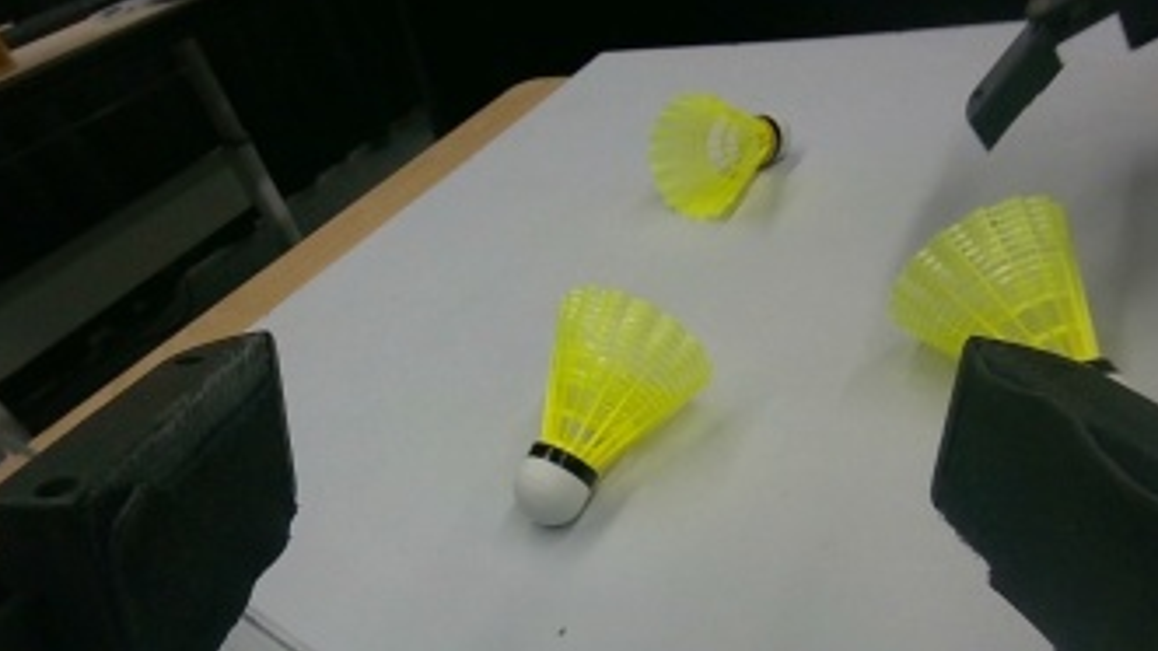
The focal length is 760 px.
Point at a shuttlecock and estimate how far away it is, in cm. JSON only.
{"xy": [715, 141], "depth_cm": 42.2}
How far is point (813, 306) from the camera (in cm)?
33.9
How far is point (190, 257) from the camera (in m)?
1.763
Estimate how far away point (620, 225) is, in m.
0.439
